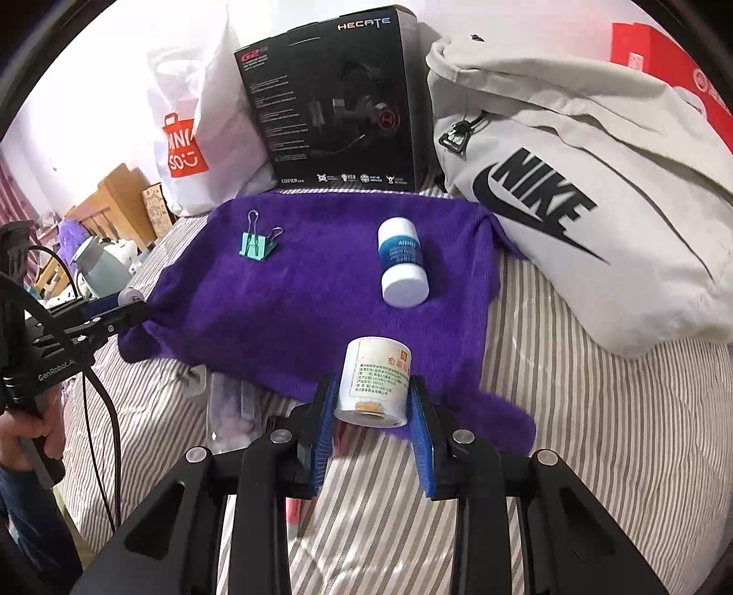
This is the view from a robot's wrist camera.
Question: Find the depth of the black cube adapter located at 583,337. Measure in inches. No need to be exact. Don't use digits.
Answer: Black cube adapter not found

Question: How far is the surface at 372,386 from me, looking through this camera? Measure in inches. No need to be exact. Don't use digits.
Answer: Four inches

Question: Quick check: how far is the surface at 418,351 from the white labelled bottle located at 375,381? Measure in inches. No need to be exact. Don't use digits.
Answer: Four inches

